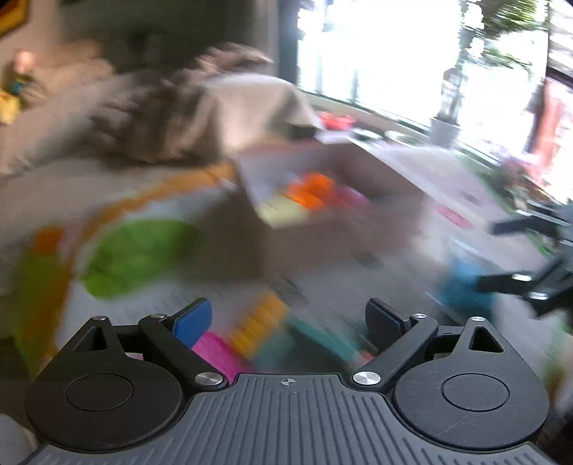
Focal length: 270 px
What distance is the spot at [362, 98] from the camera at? Approximately 272.6 centimeters.
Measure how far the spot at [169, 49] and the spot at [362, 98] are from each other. Approximately 238.1 centimeters.
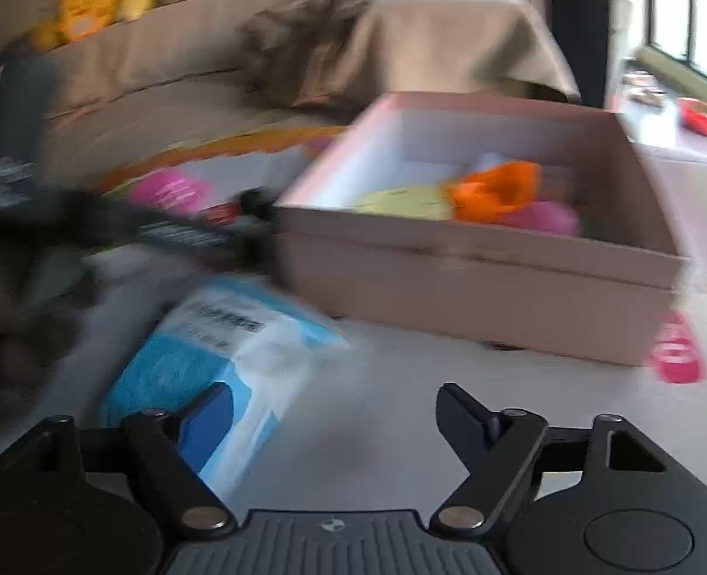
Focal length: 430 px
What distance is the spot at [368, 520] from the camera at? Approximately 5.6 centimeters.
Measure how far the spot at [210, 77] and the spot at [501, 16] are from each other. Approximately 88.2 centimeters.
